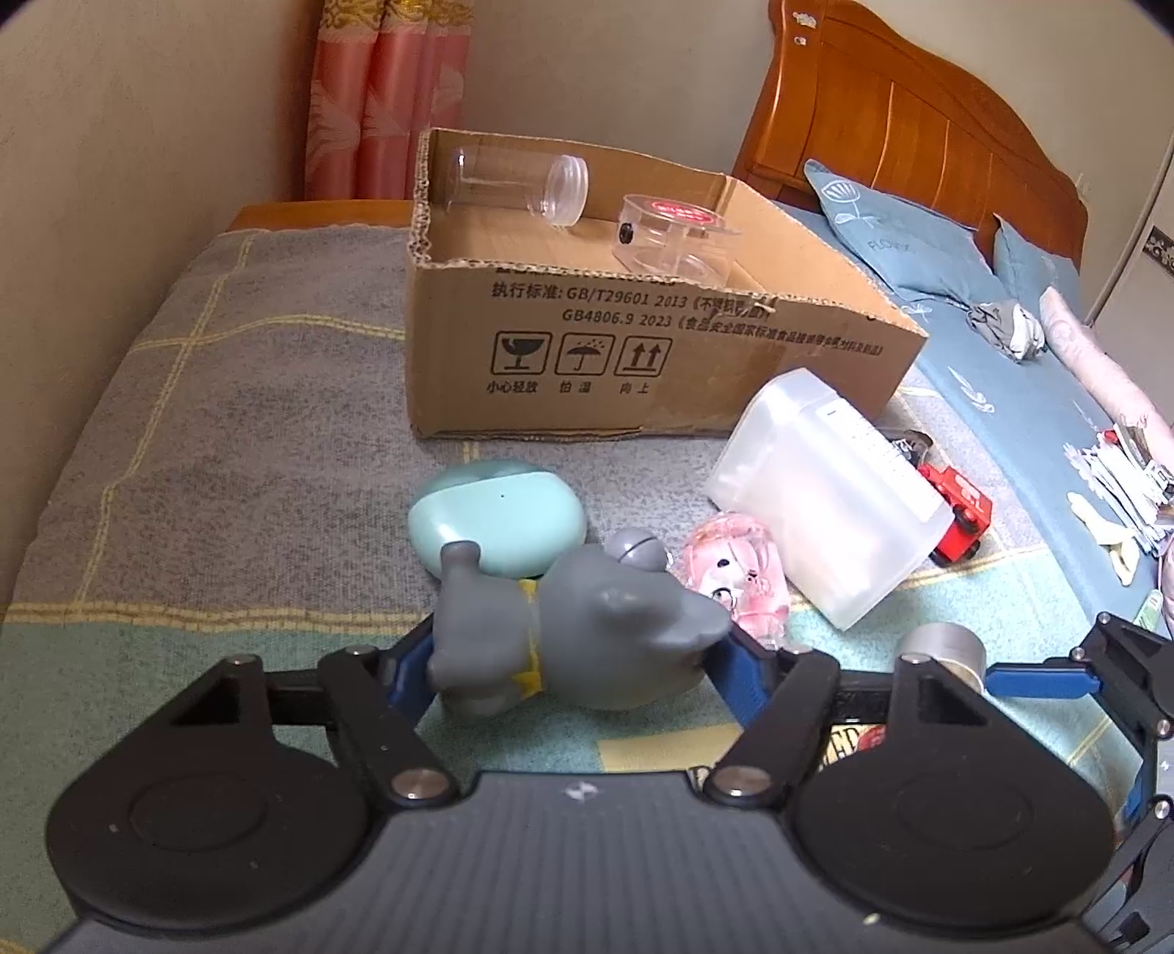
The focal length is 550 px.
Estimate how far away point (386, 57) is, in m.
0.427
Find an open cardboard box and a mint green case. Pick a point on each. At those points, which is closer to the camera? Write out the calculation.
Open cardboard box: at (661, 353), depth ≈ 20.8 cm
Mint green case: at (500, 514), depth ≈ 17.1 cm
Comparison: 17.1 < 20.8
Answer: mint green case
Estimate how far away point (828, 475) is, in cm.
17.1
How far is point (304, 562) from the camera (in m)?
0.164
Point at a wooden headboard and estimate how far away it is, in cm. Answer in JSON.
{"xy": [918, 111], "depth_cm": 100.5}
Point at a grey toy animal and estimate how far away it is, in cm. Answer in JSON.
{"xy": [588, 632], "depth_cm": 12.1}
